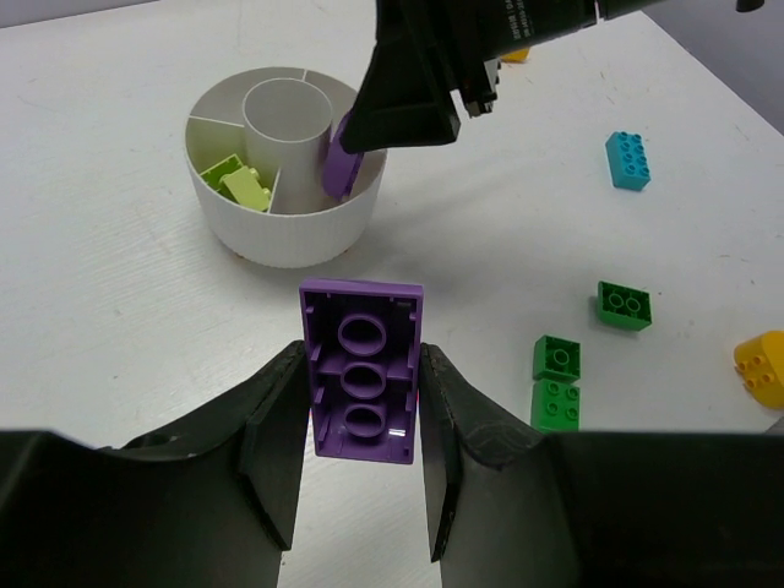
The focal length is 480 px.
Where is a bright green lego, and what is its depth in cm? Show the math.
Pixel: (621, 306)
Endpoints: (597, 301), (650, 314)
Span in pixels = √((650 - 597)² + (314 - 301)²) = 55 px
Actual span ≈ 5.0 cm
Distance = focal length · actual span / span in pixels = 480 · 5.0 / 55 = 43.6 cm
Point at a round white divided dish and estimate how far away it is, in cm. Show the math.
Pixel: (273, 116)
Endpoints: (257, 70), (321, 262)
Span in pixels = √((321 - 257)² + (262 - 70)²) = 202 px
Actual span ≈ 16.2 cm
Distance = focal length · actual span / span in pixels = 480 · 16.2 / 202 = 38.5 cm
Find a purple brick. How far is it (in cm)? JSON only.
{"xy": [363, 325], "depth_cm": 13.6}
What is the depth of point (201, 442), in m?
0.07
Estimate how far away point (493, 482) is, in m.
0.04
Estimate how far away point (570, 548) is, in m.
0.04
